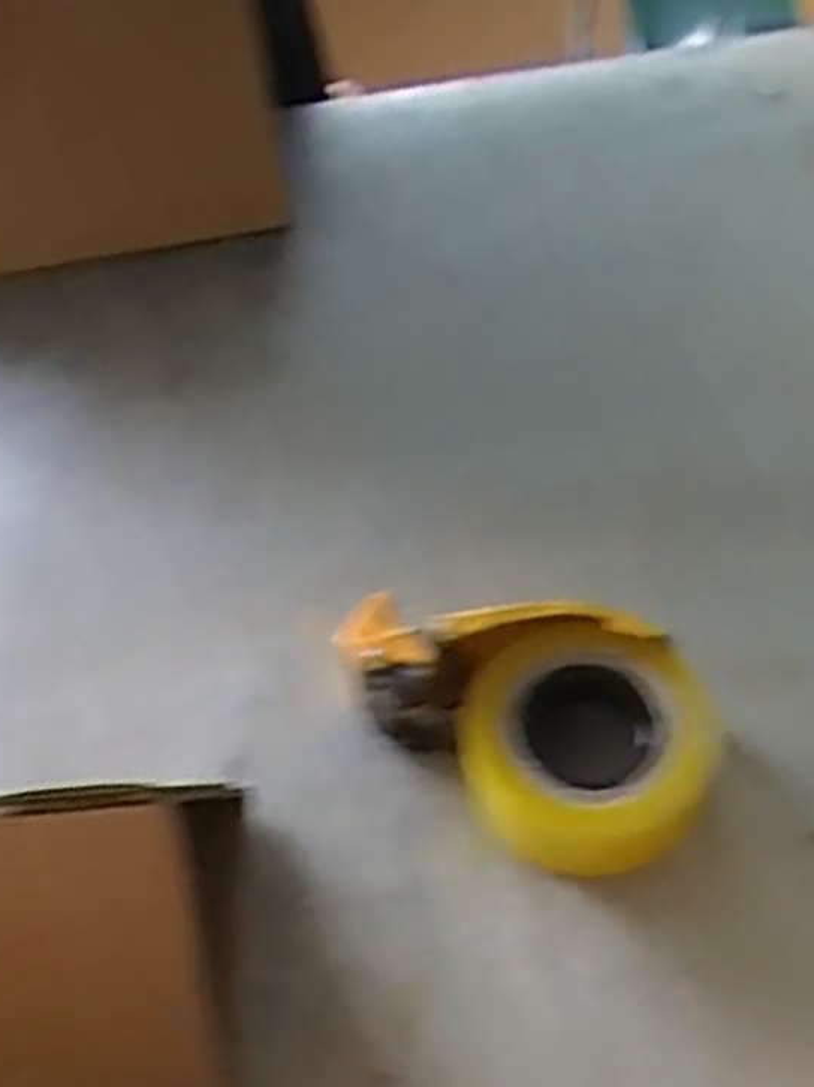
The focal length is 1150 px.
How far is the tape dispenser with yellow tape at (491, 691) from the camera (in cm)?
59.4
